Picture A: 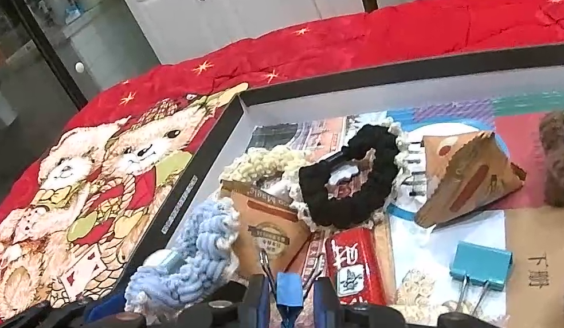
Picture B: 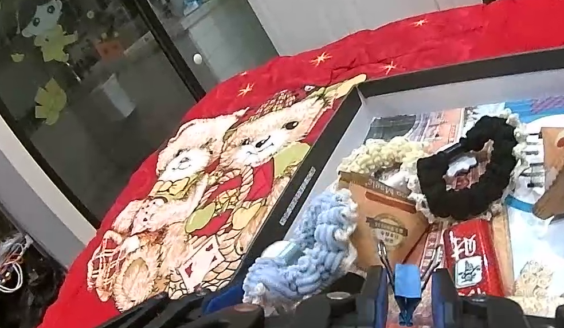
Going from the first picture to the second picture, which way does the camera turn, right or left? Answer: Left
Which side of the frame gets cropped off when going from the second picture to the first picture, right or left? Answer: Left
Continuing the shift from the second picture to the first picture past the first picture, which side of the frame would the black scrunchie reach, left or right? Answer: Left
